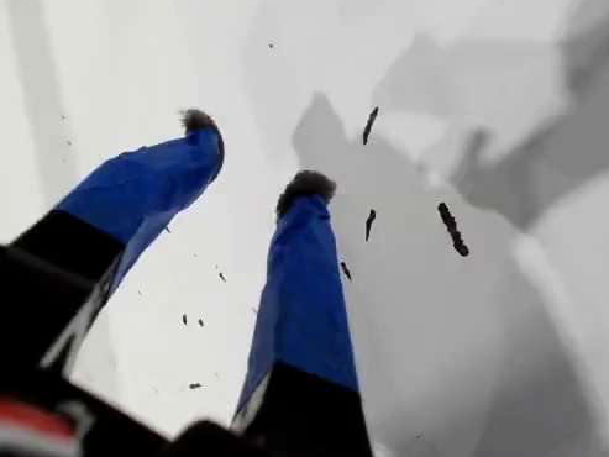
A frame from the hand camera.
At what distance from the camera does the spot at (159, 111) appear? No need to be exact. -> 0.22m.
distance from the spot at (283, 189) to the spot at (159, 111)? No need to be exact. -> Around 0.07m, point to point.
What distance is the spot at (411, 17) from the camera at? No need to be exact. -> Looks like 0.15m.
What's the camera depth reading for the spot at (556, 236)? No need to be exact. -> It's about 0.13m away.
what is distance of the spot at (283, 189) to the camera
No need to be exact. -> The camera is 0.19m from the spot at (283, 189).
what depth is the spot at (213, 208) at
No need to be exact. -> Approximately 0.21m.
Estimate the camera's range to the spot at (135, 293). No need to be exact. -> Estimated at 0.24m.
